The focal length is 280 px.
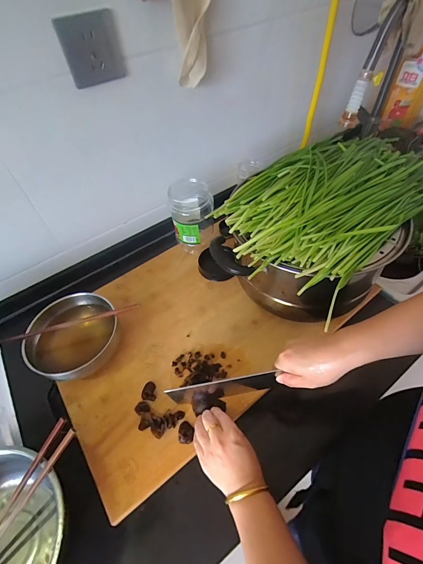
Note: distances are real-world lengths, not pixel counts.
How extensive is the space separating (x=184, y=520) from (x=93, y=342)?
316 mm

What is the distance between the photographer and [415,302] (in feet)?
1.081

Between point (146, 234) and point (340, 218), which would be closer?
point (340, 218)

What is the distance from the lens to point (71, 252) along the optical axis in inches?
25.23

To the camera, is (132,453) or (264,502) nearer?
(264,502)

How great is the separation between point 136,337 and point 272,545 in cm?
36.3

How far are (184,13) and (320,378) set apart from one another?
0.573 metres

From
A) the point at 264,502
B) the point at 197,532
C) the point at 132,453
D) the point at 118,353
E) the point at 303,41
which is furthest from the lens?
the point at 303,41

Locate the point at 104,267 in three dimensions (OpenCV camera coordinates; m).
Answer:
(-0.261, -0.037, 0.695)

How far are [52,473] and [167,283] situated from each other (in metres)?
0.371

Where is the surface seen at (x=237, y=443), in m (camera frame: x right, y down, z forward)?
(0.033, 0.210, 0.372)

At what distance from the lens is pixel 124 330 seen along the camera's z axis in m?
0.548

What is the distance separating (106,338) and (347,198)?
1.575 ft

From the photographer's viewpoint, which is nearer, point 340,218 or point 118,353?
point 340,218

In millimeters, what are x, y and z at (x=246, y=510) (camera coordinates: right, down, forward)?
(41, 264, 332)

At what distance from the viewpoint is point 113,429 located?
44.8cm

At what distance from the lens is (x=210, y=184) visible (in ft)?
2.534

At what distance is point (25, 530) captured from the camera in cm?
39.5

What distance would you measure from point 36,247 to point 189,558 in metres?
0.596

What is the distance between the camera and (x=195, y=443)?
15.77 inches

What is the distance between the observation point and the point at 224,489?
14.57 inches

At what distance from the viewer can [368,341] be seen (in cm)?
32.8

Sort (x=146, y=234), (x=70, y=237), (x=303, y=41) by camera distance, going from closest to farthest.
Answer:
1. (x=70, y=237)
2. (x=146, y=234)
3. (x=303, y=41)
